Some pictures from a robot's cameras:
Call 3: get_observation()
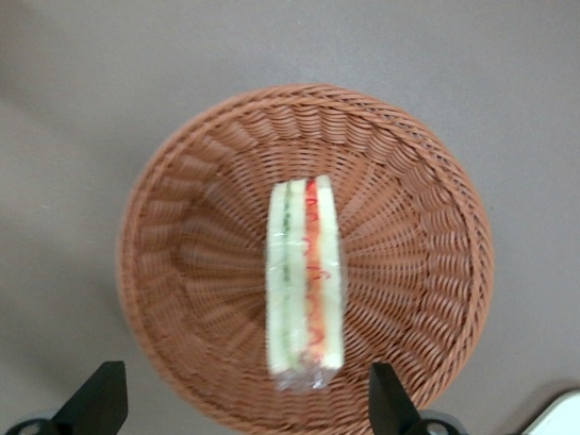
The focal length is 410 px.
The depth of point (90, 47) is 0.36 m.
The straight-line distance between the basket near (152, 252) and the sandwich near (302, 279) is 0.15 m.
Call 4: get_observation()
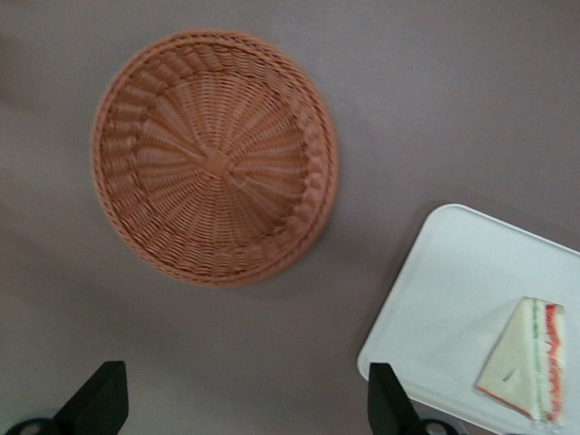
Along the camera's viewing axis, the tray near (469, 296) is 0.53 m out.
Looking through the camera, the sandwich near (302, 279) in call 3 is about 0.28 m away.
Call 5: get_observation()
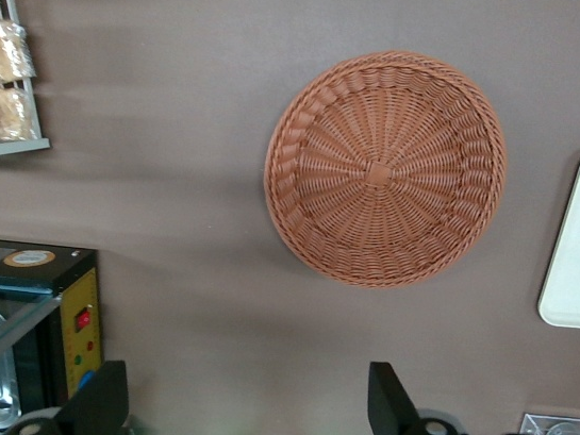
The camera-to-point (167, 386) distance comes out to 0.68 m.
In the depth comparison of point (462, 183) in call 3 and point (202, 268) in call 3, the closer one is point (462, 183) in call 3.
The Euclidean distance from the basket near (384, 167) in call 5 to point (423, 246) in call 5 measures 0.12 m.
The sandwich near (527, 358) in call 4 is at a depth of 0.54 m.
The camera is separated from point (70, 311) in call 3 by 0.40 m.
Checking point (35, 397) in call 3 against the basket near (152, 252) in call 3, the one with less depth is the basket near (152, 252) in call 3.
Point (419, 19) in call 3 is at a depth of 0.34 m.
